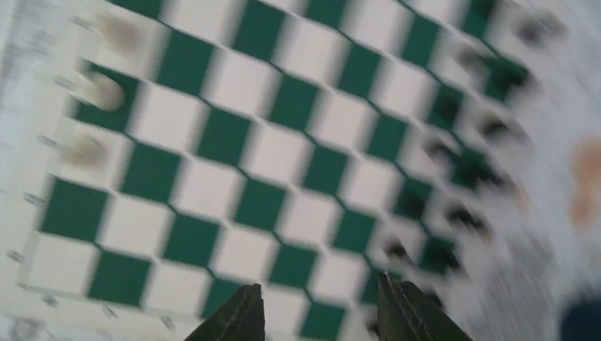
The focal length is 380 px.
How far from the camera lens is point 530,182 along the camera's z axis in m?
0.304

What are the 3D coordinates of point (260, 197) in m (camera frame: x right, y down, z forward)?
(-0.028, 0.019, 0.267)

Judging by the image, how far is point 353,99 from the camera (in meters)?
0.268

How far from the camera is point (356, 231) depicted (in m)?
0.283

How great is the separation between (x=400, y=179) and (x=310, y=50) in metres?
0.115

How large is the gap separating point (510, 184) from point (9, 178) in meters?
0.354

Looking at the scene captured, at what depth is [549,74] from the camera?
0.959ft

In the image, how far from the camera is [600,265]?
1.089 ft

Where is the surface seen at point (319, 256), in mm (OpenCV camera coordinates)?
(14, 63, 281)

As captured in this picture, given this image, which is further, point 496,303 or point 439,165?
point 496,303

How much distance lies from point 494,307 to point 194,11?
32.7cm

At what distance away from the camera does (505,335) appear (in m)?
0.324

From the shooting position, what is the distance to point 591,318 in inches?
12.72

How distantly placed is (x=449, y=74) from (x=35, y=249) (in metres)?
0.305

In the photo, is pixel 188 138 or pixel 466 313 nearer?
pixel 188 138

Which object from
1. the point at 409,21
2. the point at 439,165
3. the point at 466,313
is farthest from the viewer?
the point at 466,313

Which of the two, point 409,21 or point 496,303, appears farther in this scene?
point 496,303

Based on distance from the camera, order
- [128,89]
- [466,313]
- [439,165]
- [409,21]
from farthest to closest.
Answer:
[466,313], [439,165], [409,21], [128,89]

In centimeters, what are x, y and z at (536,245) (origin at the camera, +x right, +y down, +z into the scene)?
(20.4, 6.5, 31.5)

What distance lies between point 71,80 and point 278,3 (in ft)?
0.448

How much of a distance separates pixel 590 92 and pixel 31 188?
1.379 feet

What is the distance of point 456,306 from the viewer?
0.310 meters

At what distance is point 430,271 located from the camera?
0.300m
